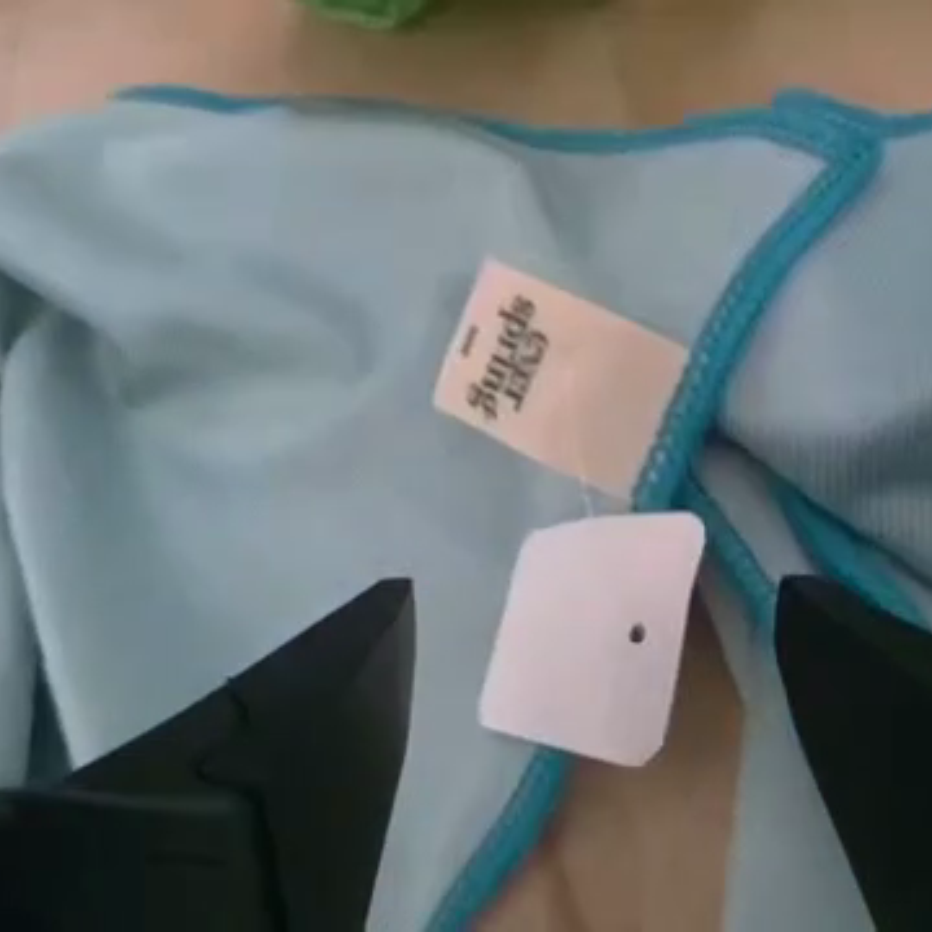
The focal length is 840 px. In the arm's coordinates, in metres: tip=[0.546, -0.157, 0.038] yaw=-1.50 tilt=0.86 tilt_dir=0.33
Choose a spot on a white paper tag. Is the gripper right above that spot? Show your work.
White paper tag: at (588, 638)
Where the gripper would land: (618, 642)
Gap right in the image ≈ -0.005 m
Gap up in the image ≈ 0.002 m
Image right, in the arm's axes = (cos(yaw), sin(yaw)) = (cos(-1.50), sin(-1.50)) = (0.071, -0.997)
Image up, in the arm's axes = (-sin(yaw), cos(yaw)) = (0.997, 0.071)
Move = gap right * image right + gap up * image up = -0.005 * (0.071, -0.997) + 0.002 * (0.997, 0.071) = (0.002, 0.005) m
New position = tip + move = (0.546, -0.157) + (0.002, 0.005) = (0.548, -0.152) m
Distance to move = sqrt(0.002^2 + 0.005^2) = 0.005 m
Lined up (within 0.02 m)? 0.005 < 0.02, so yes
